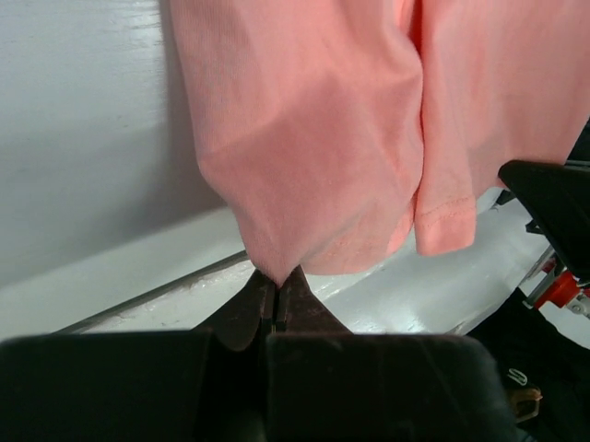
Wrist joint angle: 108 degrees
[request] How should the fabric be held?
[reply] Pinch it firmly but gently
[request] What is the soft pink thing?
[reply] A piece of cloth or clothing
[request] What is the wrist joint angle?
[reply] The wrist joint angle is 108 degrees.
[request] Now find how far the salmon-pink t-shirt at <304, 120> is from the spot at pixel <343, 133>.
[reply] 0.017 meters or so.
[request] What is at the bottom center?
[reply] The gripper's dark fingers
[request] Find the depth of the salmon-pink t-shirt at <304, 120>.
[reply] The salmon-pink t-shirt at <304, 120> sits about 0.136 meters away.
